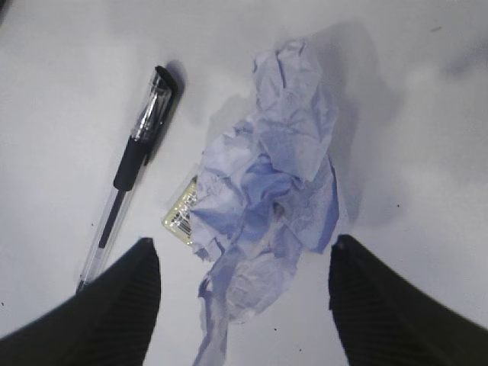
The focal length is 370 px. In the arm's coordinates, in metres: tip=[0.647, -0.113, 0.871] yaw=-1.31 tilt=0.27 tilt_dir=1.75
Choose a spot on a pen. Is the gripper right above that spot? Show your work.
Pen: pixel (163, 89)
Going straight down, the gripper lands at: (245, 238)
Gap right in the picture ≈ -0.055 m
Gap up in the picture ≈ 0.035 m
Picture right, in the arm's axes = (cos(yaw), sin(yaw)) = (cos(-1.31), sin(-1.31)) = (0.258, -0.966)
Picture up, in the arm's axes = (-sin(yaw), cos(yaw)) = (0.966, 0.258)
Move = gap right * picture right + gap up * picture up = -0.055 * (0.258, -0.966) + 0.035 * (0.966, 0.258) = (0.020, 0.062) m
Target = tip + move = (0.647, -0.113) + (0.020, 0.062) = (0.667, -0.051) m
Length of the move = sqrt(0.020^2 + 0.062^2) = 0.065 m
Lined up (within 0.02 m)? 0.065 >= 0.02, so no
